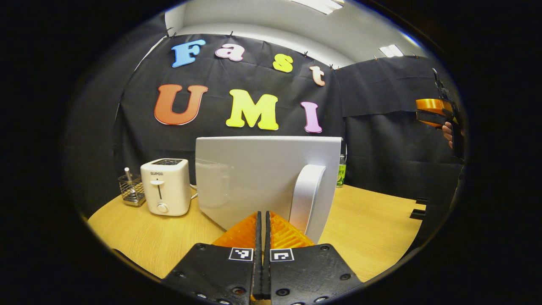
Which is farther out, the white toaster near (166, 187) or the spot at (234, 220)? white toaster near (166, 187)
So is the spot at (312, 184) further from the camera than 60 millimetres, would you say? yep
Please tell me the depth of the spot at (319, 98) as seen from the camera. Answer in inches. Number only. 39.7
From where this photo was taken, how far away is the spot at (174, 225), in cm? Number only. 21.7
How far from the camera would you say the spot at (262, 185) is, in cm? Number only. 16.4
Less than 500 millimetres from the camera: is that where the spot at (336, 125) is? nope
